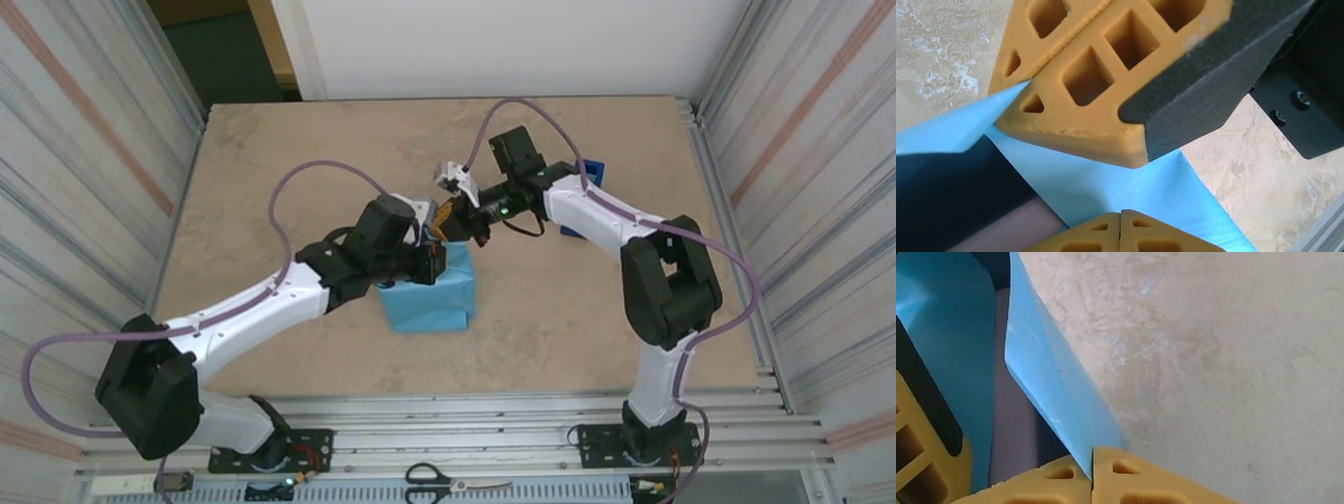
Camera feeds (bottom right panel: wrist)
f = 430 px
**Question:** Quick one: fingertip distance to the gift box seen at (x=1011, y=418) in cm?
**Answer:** ~5 centimetres

